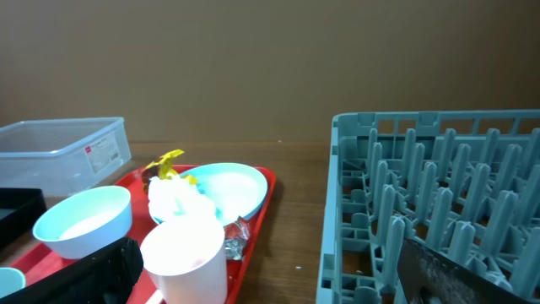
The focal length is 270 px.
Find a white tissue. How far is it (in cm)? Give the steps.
Pixel: (177, 199)
Endpoints: (149, 199), (206, 196)
Size in pixels = √((206 - 149)² + (199 - 196)²) = 57 px
Actual size ≈ 8.9 cm
Distance = focal length · actual size / size in pixels = 270 · 8.9 / 57 = 42.2 cm
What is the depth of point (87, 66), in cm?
65.7
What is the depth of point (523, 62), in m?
0.476
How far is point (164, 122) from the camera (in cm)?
68.4
